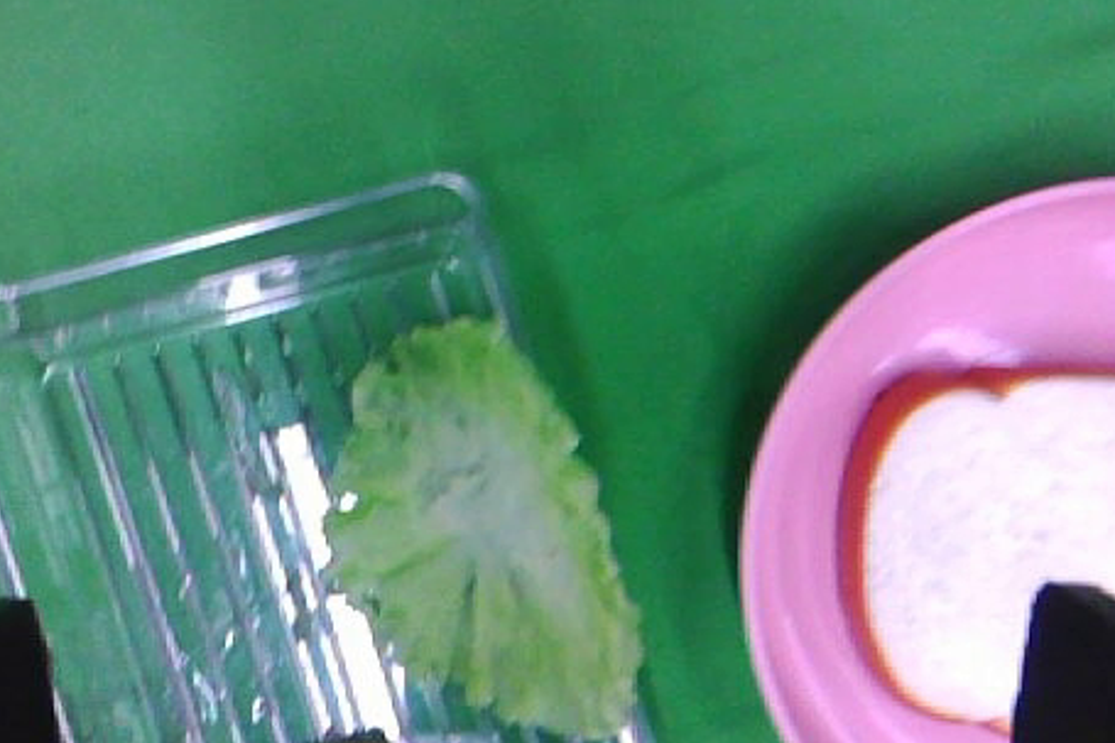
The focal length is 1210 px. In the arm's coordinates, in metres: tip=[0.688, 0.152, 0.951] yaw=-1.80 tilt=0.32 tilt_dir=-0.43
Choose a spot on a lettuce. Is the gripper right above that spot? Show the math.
Lettuce: at (466, 523)
Going straight down, the gripper lands at: (468, 437)
Error right in the image ≈ -0.001 m
Error up in the image ≈ -0.024 m
Image right, in the arm's axes = (cos(yaw), sin(yaw)) = (cos(-1.80), sin(-1.80)) = (-0.227, -0.974)
Image up, in the arm's axes = (-sin(yaw), cos(yaw)) = (0.974, -0.227)
Move = error right * image right + error up * image up = -0.001 * (-0.227, -0.974) + (-0.024) * (0.974, -0.227) = (-0.023, 0.006) m
Target = tip + move = (0.688, 0.152) + (-0.023, 0.006) = (0.665, 0.158) m
Length of the move = sqrt((-0.023)^2 + 0.006^2) = 0.024 m
Lined up (within 0.02 m)? 0.024 >= 0.02, so no
